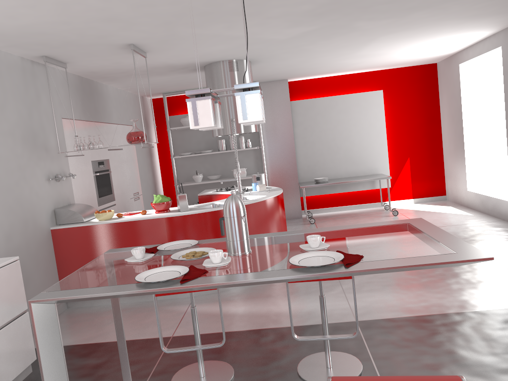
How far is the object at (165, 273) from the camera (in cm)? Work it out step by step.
Edge pixels: (135, 280), (188, 267)
Real size: about 21.6 cm
Size in pixels = sqrt((188 - 135)^2 + (280 - 267)^2) = 55 px
Focal length: about 440 px
Depth = focal length * real size / size in pixels = 440 * 21.6 / 55 = 172.8 cm
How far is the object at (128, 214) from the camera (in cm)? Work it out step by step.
Edge pixels: (116, 215), (140, 213)
Real size: about 27.3 cm
Size in pixels = sqrt((140 - 116)^2 + (215 - 213)^2) = 24 px
Depth = focal length * real size / size in pixels = 440 * 27.3 / 24 = 500.5 cm
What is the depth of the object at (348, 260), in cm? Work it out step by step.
Edge pixels: (336, 251), (363, 256)
Real size: about 10.8 cm
Size in pixels = sqrt((363 - 336)^2 + (256 - 251)^2) = 27 px
Depth = focal length * real size / size in pixels = 440 * 10.8 / 27 = 176.0 cm
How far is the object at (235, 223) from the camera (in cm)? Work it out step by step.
Edge pixels: (232, 190), (240, 255)
Real size: about 29.7 cm
Size in pixels = sqrt((240 - 232)^2 + (255 - 190)^2) = 65 px
Depth = focal length * real size / size in pixels = 440 * 29.7 / 65 = 201.0 cm
